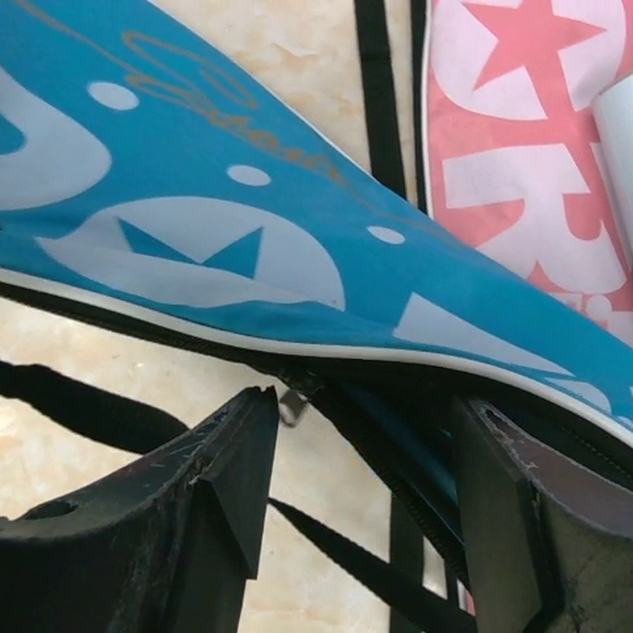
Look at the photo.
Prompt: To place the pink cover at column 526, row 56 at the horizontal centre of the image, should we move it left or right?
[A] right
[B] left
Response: B

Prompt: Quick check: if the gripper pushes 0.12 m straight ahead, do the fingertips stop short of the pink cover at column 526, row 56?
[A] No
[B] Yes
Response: B

